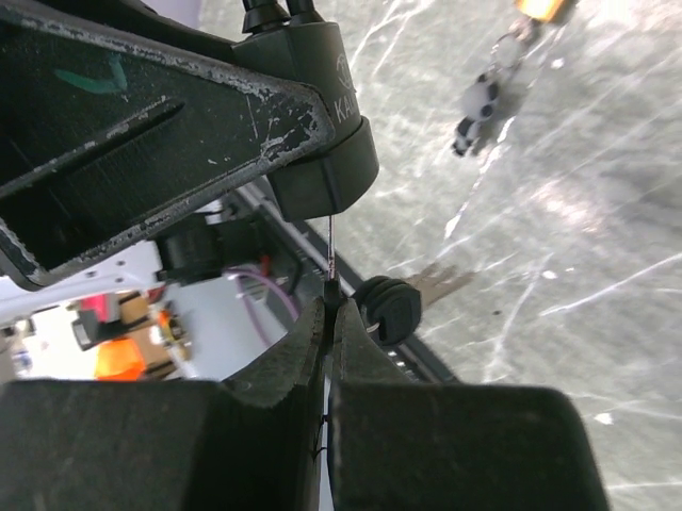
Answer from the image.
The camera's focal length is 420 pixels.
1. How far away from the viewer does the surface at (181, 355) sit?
92.1 cm
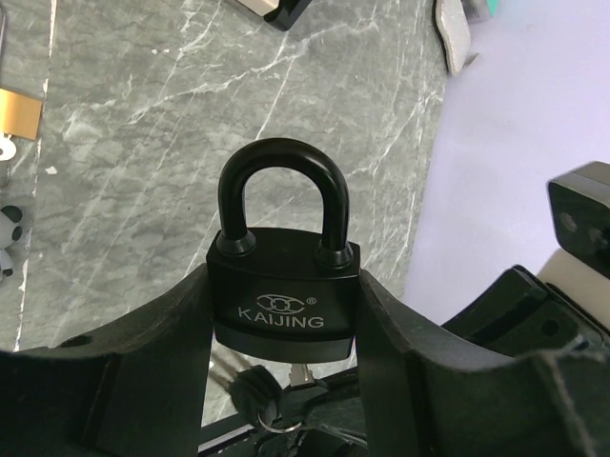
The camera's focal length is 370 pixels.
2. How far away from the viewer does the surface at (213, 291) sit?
13.0 cm
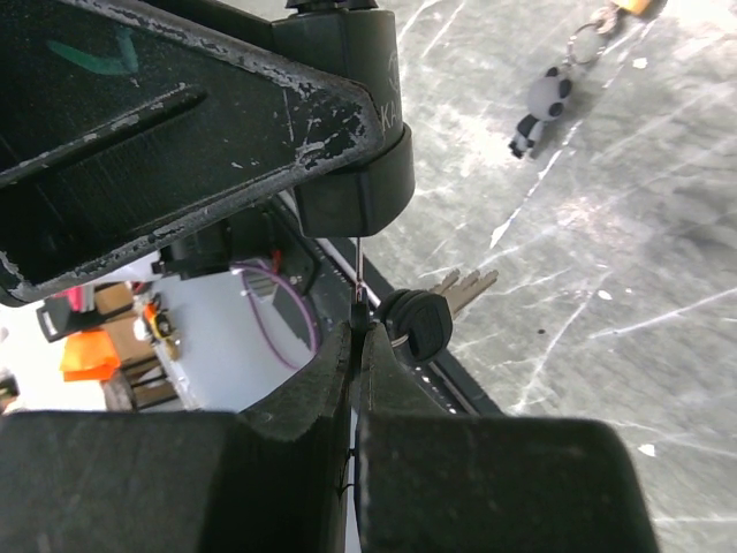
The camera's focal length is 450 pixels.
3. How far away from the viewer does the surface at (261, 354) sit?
64.4 cm
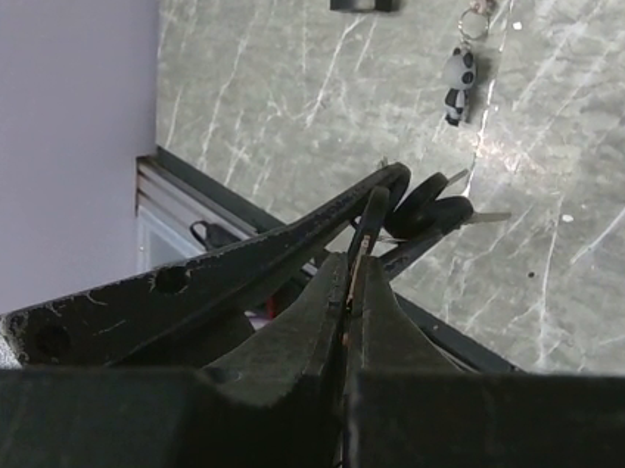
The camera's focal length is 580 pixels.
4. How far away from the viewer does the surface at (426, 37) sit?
45.3 cm
